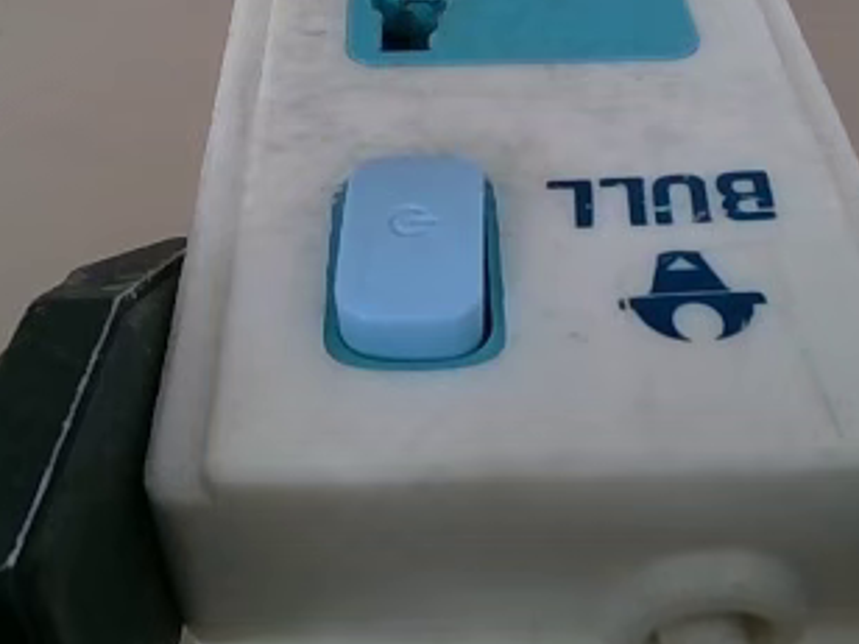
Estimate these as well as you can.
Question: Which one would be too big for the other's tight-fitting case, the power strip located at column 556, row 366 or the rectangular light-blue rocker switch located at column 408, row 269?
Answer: The power strip

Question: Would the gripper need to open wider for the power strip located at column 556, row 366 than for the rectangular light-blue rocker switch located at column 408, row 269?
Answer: Yes

